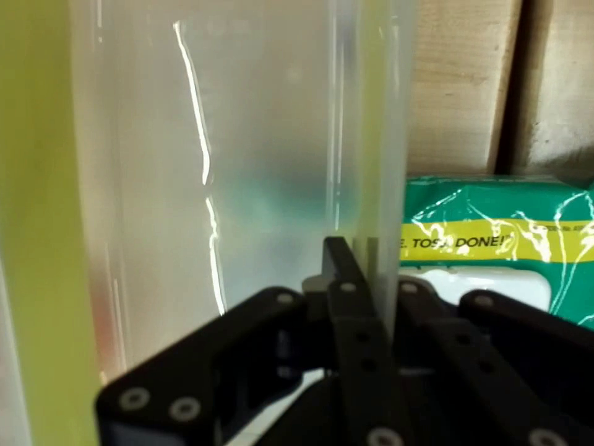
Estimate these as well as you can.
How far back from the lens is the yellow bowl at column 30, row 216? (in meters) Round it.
0.18 meters

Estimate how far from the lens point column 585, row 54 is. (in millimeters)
247 millimeters

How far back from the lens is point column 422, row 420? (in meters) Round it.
0.09 meters

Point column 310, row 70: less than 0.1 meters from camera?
no

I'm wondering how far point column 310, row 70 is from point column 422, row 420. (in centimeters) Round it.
17 centimeters

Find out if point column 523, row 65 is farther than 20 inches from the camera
no

